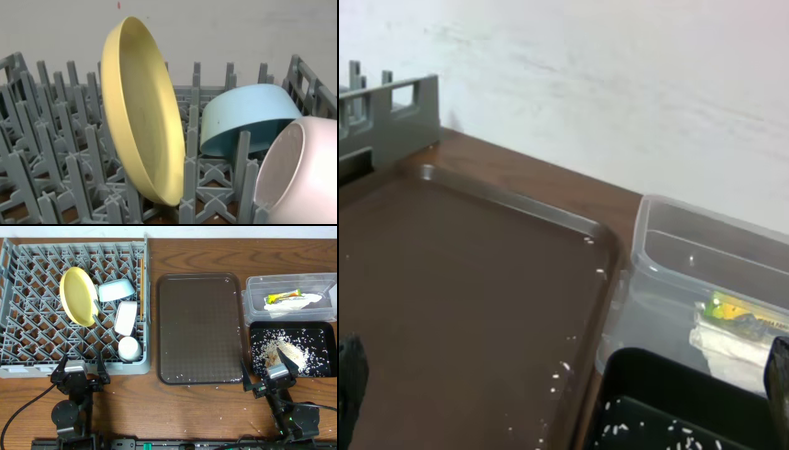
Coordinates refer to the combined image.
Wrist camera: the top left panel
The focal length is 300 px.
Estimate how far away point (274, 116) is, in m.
0.29
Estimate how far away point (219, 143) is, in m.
0.36
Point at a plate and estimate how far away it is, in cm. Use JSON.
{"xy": [145, 121], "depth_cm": 32.9}
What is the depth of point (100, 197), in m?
0.34
